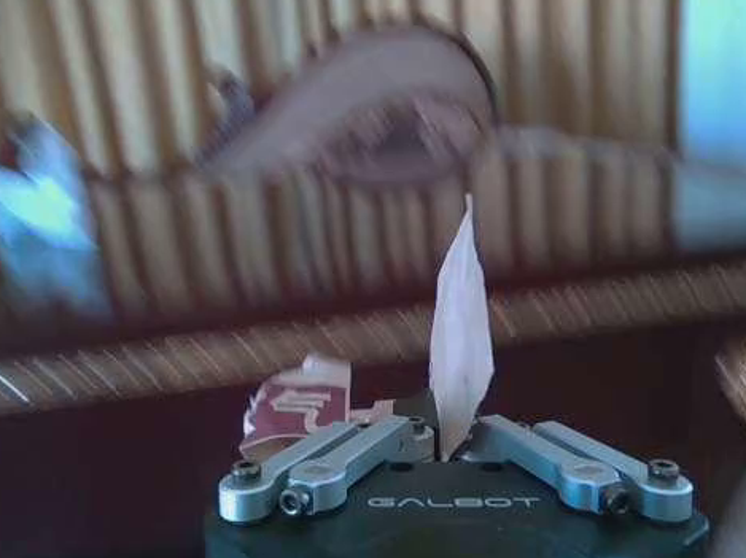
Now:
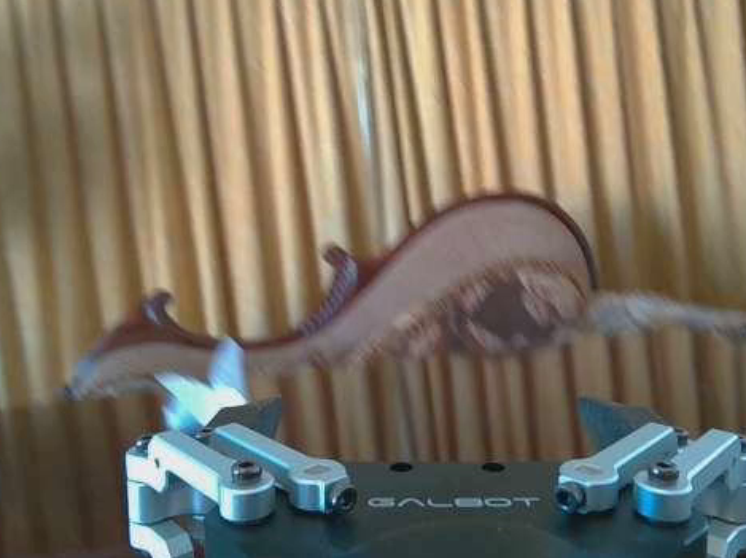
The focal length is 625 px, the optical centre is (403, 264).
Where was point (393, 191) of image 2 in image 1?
[292, 13]
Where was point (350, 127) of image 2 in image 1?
out of view
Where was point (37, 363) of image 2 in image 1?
out of view
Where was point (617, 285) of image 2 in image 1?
[519, 118]
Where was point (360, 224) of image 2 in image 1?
[255, 48]
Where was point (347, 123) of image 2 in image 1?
out of view
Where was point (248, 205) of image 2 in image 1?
[128, 22]
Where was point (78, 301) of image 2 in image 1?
out of view
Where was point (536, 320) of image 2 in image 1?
[433, 152]
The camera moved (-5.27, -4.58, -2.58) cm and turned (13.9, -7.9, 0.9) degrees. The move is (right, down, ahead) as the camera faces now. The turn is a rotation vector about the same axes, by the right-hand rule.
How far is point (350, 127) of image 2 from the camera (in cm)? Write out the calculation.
In image 1: out of view, so can't triangulate
Depth by eye ~ 246.5 cm
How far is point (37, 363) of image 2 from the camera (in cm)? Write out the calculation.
In image 1: out of view, so can't triangulate
Depth by eye ~ 247.7 cm
